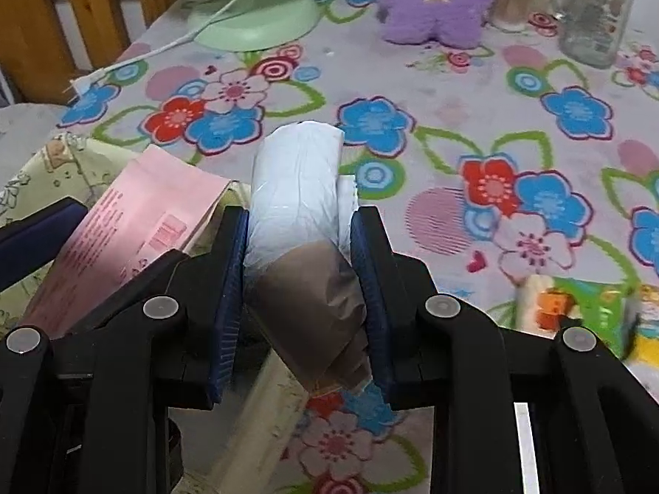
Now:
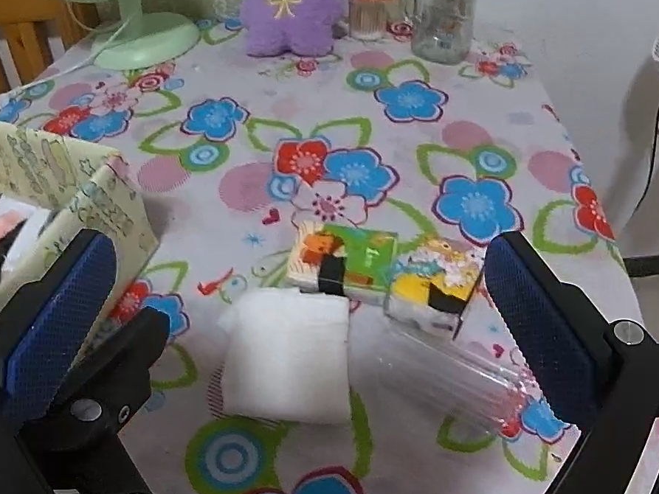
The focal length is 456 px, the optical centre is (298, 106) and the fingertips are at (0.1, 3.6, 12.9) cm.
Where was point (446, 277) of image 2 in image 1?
out of view
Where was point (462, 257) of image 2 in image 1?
out of view
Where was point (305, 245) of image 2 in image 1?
[538, 307]
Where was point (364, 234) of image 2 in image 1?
[591, 288]
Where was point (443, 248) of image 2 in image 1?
out of view
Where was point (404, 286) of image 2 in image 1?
[646, 352]
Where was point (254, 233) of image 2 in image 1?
[460, 283]
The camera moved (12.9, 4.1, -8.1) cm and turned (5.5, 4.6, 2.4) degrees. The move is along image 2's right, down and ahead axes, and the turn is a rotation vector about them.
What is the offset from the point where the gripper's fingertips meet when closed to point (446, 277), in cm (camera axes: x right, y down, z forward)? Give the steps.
Same point in image 1: out of view, so can't triangulate
Depth by eye: about 27.0 cm
Right of the camera: about 9.6 cm
Down from the camera: about 11.1 cm
From the fingertips = (right, down, depth) - fingertips = (9.6, 11.1, 27.0) - (0.1, 3.6, 12.9) = (9.5, 7.5, 14.1) cm
Would the fingertips close on that exact spot? no
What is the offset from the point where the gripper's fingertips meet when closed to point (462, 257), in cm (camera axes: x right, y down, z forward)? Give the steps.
Same point in image 1: out of view, so can't triangulate
Depth by eye: about 28.8 cm
Right of the camera: about 11.3 cm
Down from the camera: about 10.5 cm
From the fingertips = (right, down, depth) - fingertips = (11.3, 10.5, 28.8) - (0.1, 3.6, 12.9) = (11.2, 6.9, 15.9) cm
Would the fingertips close on that exact spot? no
